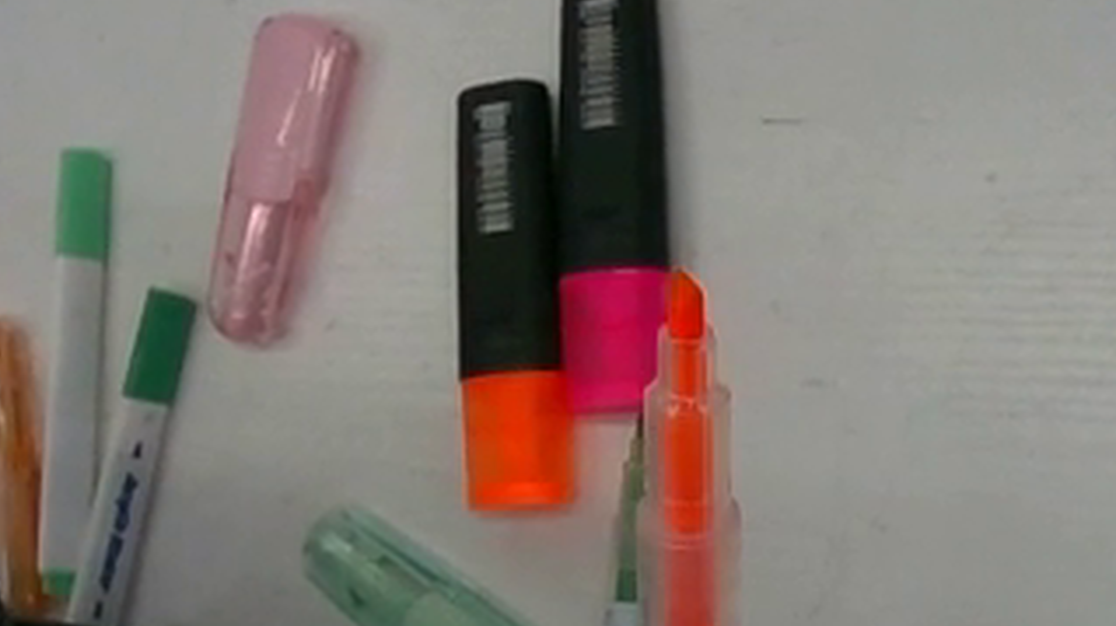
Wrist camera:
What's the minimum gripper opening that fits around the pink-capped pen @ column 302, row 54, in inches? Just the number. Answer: 1.0
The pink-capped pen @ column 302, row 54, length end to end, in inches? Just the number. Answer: 3.4
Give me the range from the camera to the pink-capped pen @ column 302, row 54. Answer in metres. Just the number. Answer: 0.351
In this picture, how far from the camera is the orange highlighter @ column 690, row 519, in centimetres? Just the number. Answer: 12.9
